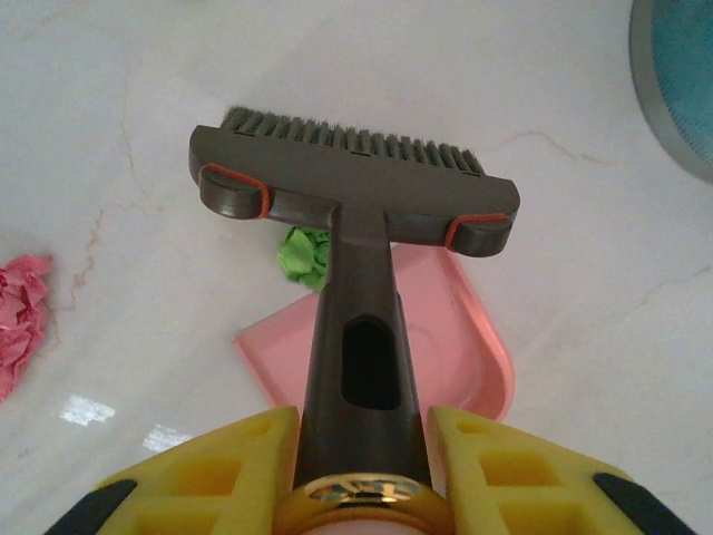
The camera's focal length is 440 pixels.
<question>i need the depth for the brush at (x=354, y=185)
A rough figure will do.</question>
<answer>17 centimeters.</answer>
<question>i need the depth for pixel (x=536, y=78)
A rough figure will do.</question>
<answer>30 centimeters.</answer>
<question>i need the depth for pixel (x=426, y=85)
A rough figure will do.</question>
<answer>28 centimeters.</answer>
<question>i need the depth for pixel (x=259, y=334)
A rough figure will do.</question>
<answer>26 centimeters.</answer>
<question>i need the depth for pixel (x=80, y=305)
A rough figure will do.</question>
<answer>24 centimeters.</answer>
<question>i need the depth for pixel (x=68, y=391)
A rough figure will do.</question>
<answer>24 centimeters.</answer>
